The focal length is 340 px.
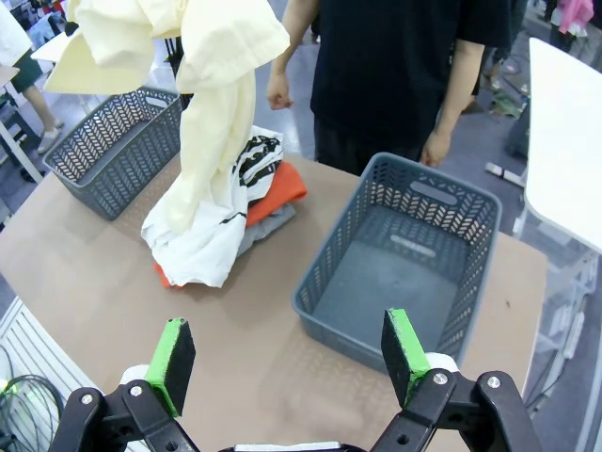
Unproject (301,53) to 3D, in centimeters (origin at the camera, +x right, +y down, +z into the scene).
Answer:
(0.3, -153.1, 264.3)

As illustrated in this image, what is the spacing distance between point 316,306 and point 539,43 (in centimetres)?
152.7

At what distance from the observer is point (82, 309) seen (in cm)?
54.8

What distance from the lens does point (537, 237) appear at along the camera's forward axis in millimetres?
1498

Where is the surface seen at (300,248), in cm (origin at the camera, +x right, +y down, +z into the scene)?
(-0.1, 2.4, 59.6)

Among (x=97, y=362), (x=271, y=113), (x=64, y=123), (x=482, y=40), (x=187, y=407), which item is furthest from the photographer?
(x=64, y=123)

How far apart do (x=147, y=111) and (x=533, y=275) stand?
37.54 inches

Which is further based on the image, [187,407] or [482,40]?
[482,40]

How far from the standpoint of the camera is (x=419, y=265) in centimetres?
56.2

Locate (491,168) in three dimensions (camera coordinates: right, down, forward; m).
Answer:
(1.136, -0.393, 1.812)

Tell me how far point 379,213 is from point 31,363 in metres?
0.892

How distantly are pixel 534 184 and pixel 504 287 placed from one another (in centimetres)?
30.7

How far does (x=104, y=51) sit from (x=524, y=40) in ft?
13.944

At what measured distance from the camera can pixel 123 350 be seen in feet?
1.661

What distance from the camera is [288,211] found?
2.025ft

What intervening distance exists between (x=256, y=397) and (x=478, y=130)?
7.289 feet

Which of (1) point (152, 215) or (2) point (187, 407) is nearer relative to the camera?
(2) point (187, 407)

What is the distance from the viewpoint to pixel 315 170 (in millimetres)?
692

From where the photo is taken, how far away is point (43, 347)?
64.2cm

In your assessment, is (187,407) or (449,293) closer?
(187,407)

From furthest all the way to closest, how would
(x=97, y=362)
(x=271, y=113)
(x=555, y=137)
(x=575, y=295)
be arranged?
(x=271, y=113) → (x=575, y=295) → (x=555, y=137) → (x=97, y=362)

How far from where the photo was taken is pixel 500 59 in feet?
7.079

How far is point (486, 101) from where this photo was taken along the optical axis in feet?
7.269
